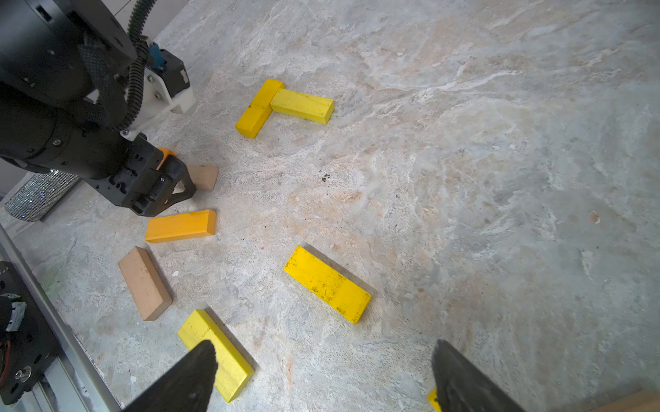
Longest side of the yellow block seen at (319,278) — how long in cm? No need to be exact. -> approximately 9 centimeters
